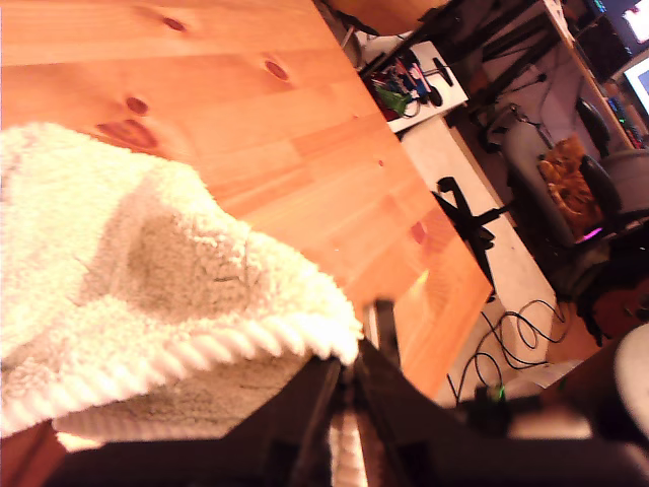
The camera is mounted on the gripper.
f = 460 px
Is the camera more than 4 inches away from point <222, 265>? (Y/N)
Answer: Y
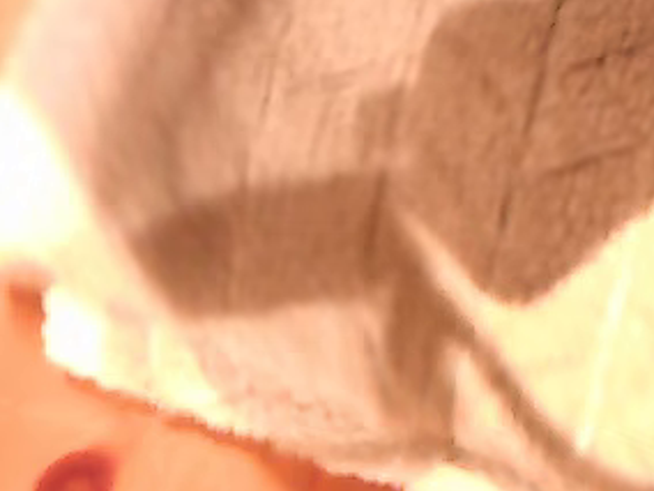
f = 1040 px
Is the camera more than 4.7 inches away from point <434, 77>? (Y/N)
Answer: Y
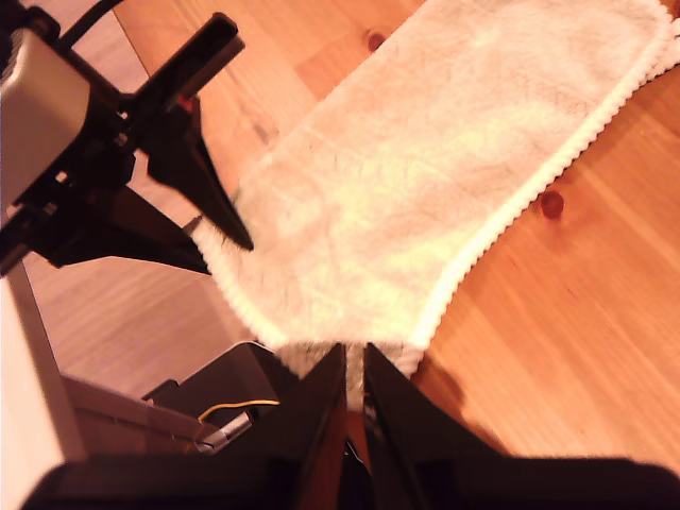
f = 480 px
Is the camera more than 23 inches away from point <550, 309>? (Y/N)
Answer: N
